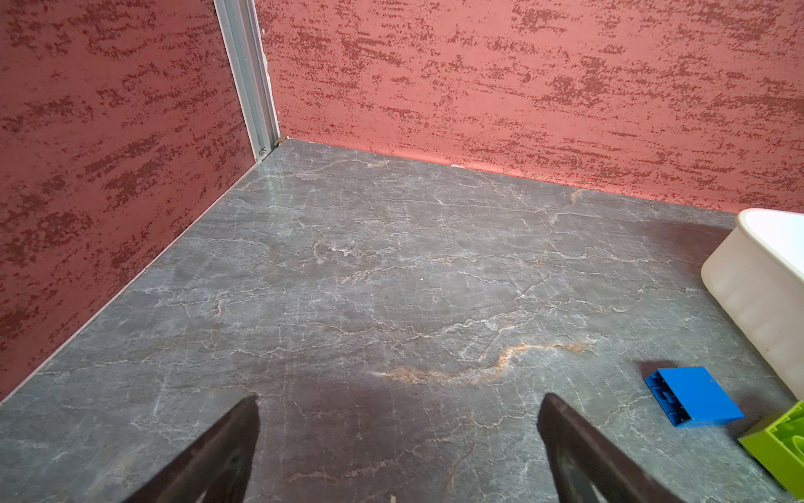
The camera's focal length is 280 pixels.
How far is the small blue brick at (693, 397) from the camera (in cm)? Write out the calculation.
Actual span ≈ 4.1 cm
Opposite edges: (667, 415), (716, 382)
Span in pixels = √((716 − 667)² + (415 − 382)²) = 59 px
Depth = focal length × actual span ÷ span in pixels = 280 × 4.1 ÷ 59 = 19.5 cm
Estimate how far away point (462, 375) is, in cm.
20.2
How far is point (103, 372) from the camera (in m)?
0.184
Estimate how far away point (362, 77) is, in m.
0.389
